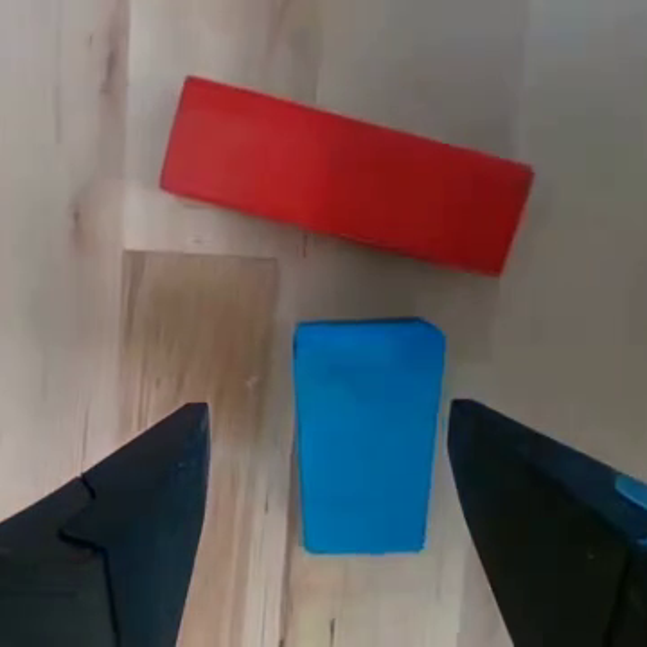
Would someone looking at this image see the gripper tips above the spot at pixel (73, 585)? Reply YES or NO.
YES
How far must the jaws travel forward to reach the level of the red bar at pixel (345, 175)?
2.8 centimeters
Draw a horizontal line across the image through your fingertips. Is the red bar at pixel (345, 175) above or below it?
above
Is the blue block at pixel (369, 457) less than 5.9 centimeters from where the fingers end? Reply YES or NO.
YES
